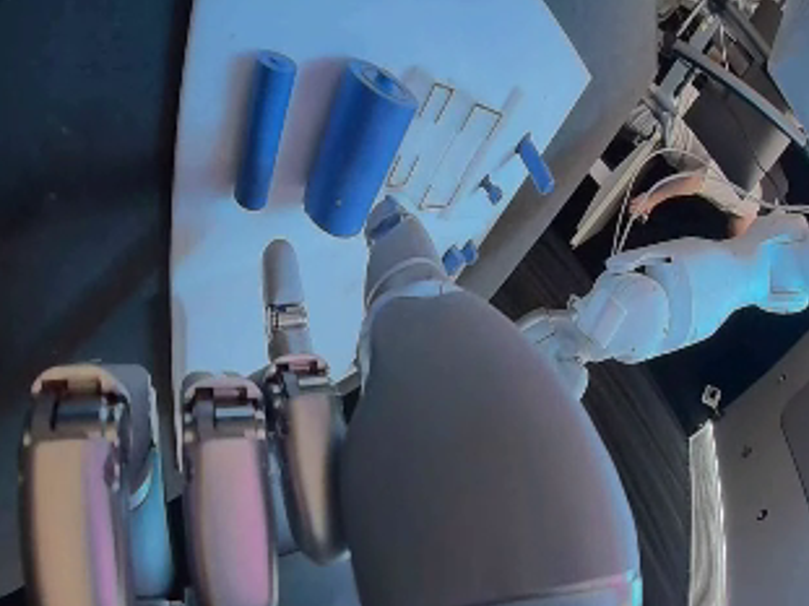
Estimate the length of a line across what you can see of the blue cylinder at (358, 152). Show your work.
Physical size ≈ 2.9 cm
Edges: (322, 136), (389, 166)
Size in pixels = √((389 - 322)² + (166 - 136)²) = 73 px
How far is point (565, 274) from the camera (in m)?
2.023
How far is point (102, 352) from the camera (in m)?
0.146
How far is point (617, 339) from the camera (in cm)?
33.1
